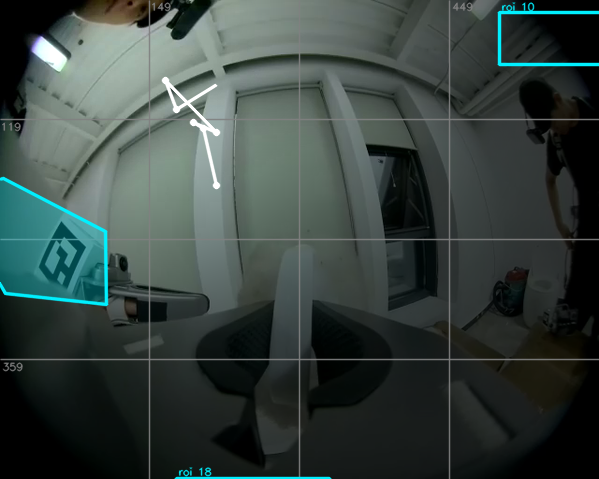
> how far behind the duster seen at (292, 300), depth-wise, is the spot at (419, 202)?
103.8 cm
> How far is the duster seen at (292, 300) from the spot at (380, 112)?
176.4 cm
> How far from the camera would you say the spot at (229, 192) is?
88.9 cm
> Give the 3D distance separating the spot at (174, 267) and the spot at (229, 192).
74.4 cm
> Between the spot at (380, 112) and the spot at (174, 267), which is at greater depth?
the spot at (380, 112)
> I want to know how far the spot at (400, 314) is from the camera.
94.3 cm
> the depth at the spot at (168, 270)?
88.5 cm
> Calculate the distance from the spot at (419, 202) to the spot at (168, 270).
232.7 cm
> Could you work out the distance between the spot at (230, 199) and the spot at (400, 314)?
159.7 cm
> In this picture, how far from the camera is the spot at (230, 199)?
89.1 cm
